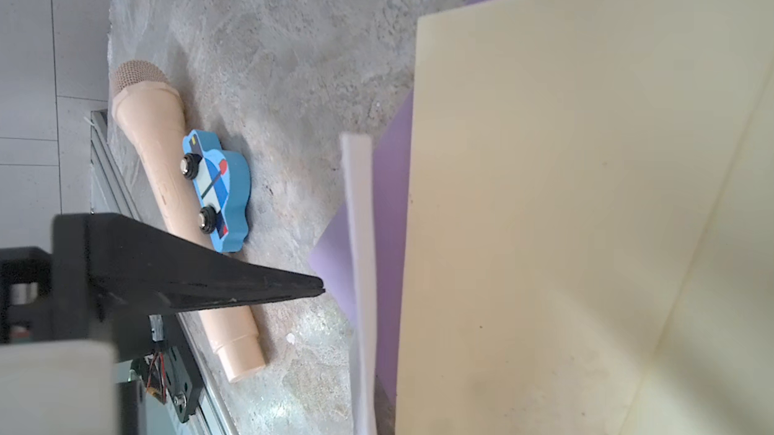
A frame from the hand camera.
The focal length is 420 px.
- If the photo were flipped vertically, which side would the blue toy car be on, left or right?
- left
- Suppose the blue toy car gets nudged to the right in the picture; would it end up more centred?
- yes
